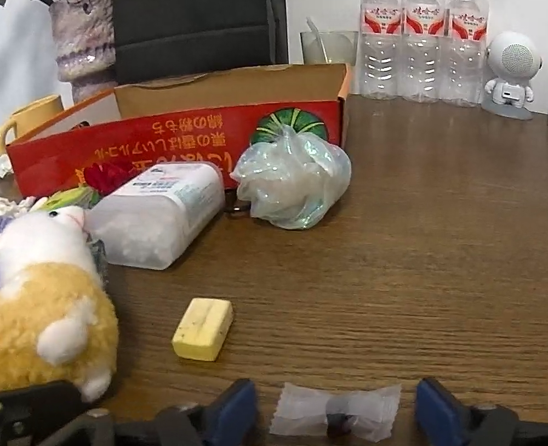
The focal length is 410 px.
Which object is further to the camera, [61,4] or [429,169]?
[61,4]

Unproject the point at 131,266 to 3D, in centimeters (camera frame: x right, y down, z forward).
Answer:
(-9.4, 2.6, 25.6)

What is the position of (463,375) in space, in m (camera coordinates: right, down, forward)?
(0.084, 0.067, 0.158)

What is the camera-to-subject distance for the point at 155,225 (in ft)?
0.785

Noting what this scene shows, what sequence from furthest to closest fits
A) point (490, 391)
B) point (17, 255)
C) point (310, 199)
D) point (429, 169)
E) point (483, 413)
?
point (429, 169), point (310, 199), point (17, 255), point (490, 391), point (483, 413)

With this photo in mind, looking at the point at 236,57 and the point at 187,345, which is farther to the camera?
the point at 236,57

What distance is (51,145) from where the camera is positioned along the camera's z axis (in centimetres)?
33.0

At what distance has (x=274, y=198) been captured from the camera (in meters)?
0.257

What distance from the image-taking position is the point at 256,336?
0.642ft

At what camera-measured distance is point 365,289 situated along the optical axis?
0.710ft

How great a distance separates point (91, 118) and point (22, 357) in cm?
42.3

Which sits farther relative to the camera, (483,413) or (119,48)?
(119,48)

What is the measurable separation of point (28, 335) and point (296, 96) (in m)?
0.434

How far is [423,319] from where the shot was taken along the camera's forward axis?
19.2 cm

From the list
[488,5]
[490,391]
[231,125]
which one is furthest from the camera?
[488,5]

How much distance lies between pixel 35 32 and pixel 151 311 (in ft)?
2.692

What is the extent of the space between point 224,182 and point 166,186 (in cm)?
7.7

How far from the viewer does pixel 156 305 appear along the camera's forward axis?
0.736ft

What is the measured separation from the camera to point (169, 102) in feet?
1.742

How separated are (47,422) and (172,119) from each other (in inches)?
9.19

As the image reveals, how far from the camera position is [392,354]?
175 mm

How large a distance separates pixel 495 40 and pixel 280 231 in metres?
0.471

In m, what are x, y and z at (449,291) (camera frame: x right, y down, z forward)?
(0.096, 0.036, 0.207)
